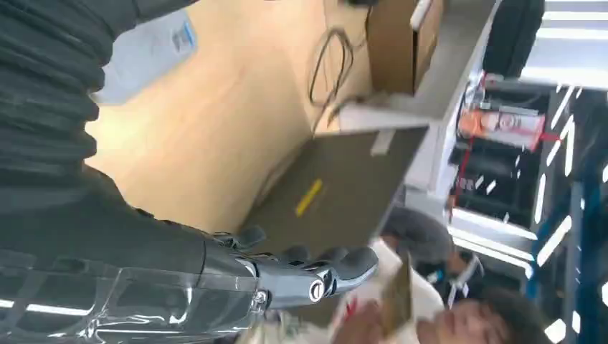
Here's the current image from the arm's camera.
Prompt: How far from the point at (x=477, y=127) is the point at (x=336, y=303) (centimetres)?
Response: Roughly 63.3 cm.

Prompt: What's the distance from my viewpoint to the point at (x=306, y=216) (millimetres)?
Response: 478 mm, roughly.

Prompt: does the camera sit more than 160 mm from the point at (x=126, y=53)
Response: yes

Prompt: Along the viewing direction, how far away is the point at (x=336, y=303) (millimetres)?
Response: 333 mm from the camera.

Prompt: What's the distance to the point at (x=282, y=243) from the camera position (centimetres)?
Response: I'd estimate 45.9 cm.

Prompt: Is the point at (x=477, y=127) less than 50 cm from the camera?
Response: no

